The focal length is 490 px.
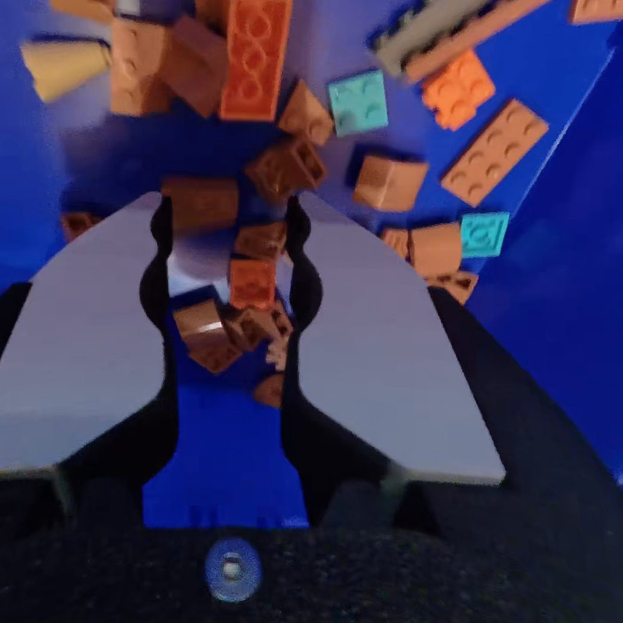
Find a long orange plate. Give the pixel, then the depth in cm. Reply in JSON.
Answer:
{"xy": [255, 55], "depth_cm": 12.1}

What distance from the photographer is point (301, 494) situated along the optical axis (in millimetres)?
194

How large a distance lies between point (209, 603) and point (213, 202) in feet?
0.38

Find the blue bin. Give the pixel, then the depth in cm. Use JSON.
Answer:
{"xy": [591, 282], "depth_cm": 15.6}

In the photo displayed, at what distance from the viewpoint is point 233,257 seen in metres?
0.17

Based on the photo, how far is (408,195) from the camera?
0.16 m

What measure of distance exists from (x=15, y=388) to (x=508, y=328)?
15.8 cm

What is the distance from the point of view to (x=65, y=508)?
6.5 centimetres

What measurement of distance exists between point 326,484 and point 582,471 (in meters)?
0.03

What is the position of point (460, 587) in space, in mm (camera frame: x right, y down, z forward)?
(14, 27, 57)

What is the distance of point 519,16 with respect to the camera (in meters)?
0.13

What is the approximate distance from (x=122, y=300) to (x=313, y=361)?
0.04 m

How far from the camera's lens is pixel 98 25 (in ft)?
0.37

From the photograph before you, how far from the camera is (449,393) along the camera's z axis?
0.08 metres

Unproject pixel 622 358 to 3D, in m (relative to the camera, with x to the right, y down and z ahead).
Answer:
(0.080, 0.010, 0.148)

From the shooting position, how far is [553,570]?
2.52 inches
